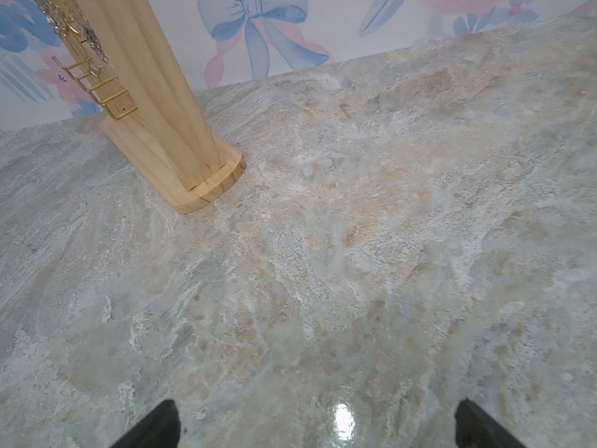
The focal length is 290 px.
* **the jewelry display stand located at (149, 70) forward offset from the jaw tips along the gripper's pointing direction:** 19.7 cm
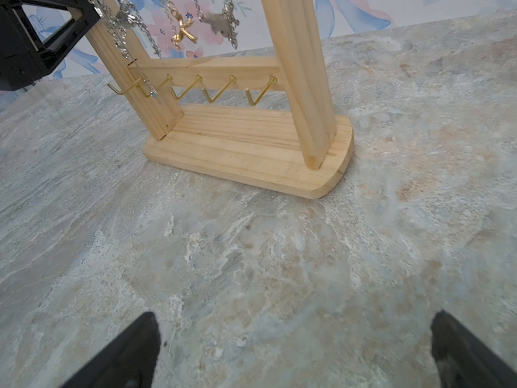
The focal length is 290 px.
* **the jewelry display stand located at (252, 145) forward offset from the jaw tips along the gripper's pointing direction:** 21.3 cm
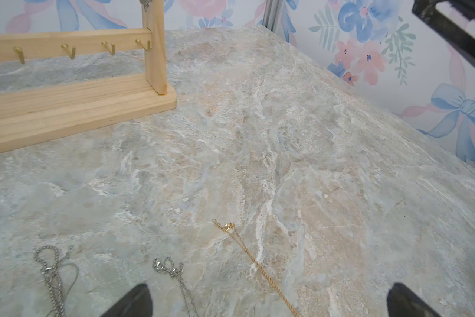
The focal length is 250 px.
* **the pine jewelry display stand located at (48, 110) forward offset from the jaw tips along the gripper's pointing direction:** 23.3 cm
